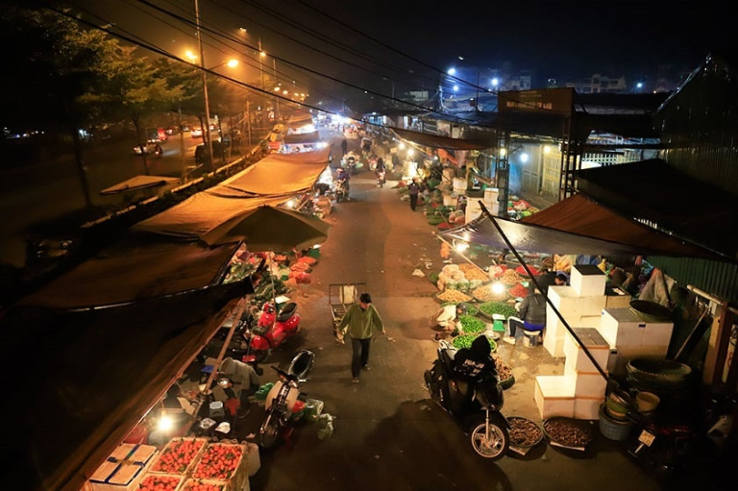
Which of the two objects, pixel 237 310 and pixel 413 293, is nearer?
pixel 237 310

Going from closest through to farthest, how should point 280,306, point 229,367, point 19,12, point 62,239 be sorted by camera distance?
point 229,367, point 280,306, point 19,12, point 62,239

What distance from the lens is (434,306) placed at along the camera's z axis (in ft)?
37.3

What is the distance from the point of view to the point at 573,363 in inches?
275

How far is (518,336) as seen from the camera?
31.0ft

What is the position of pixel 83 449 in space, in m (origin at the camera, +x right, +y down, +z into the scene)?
(-1.77, 1.26, 2.83)

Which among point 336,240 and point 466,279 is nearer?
point 466,279

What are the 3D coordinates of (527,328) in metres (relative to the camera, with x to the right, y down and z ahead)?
(3.21, 1.68, 9.26)

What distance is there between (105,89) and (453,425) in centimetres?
1699

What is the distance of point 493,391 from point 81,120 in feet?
59.3

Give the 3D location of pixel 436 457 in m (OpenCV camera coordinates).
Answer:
(0.94, 2.95, 6.34)

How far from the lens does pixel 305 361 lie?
26.1 feet

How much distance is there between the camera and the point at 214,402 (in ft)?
22.1

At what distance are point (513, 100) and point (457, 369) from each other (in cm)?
1159

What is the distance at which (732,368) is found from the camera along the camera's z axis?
6.25m

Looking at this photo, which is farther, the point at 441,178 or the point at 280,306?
the point at 441,178

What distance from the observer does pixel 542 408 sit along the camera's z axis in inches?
275

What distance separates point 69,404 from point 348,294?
25.1 ft

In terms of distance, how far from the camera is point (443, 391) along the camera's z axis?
6984mm

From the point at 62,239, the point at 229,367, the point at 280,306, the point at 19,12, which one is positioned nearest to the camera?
the point at 229,367

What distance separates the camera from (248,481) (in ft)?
18.0

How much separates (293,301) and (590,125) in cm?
837

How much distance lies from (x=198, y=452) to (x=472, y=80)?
8161 centimetres
